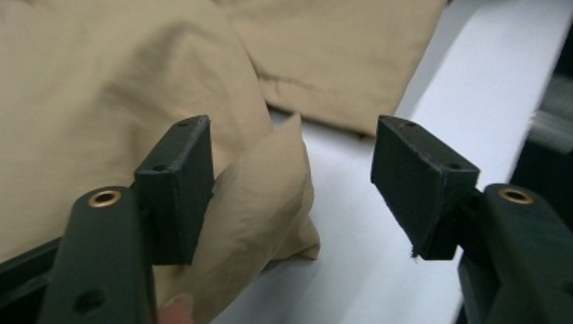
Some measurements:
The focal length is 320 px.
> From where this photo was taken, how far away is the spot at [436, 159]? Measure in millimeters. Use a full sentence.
Seen from the camera, the spot at [436, 159] lies at a depth of 79 millimeters.
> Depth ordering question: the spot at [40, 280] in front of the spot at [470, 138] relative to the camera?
yes
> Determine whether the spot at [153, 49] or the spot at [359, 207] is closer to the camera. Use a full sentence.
In the depth comparison of the spot at [153, 49] and the spot at [359, 207], the closer one is the spot at [359, 207].
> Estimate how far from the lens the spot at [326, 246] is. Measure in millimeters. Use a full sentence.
The estimated depth of the spot at [326, 246] from the camera is 147 millimeters.
